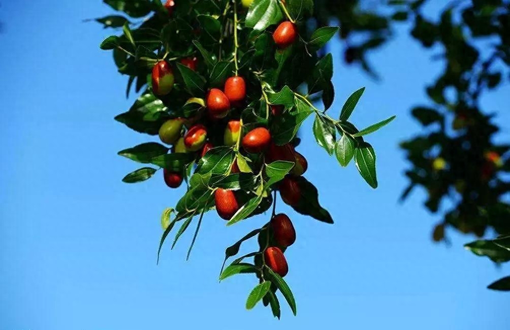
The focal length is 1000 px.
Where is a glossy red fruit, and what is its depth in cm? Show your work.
Position in the image: (283, 230)
Endpoints: (278, 214), (288, 245)
Span in pixels = √((288 - 278)² + (245 - 214)²) = 33 px
Real span ≈ 2.6 cm
Depth = focal length × real span / span in pixels = 1000 × 2.6 / 33 = 78.8 cm
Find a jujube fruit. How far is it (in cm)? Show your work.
Position in the image: (162, 78)
Endpoints: (162, 61), (162, 95)
Span in pixels = 95 - 61 = 34 px
Real span ≈ 2.8 cm
Depth = focal length × real span / span in pixels = 1000 × 2.8 / 34 = 82.4 cm
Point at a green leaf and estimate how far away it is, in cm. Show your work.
Position in the image: (144, 152)
Endpoints: (119, 155), (167, 149)
Span in pixels = √((167 - 119)² + (155 - 149)²) = 48 px
Real span ≈ 4.3 cm
Depth = focal length × real span / span in pixels = 1000 × 4.3 / 48 = 89.6 cm
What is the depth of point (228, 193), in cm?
73.6
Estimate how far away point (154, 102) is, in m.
0.878
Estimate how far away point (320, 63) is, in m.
0.787
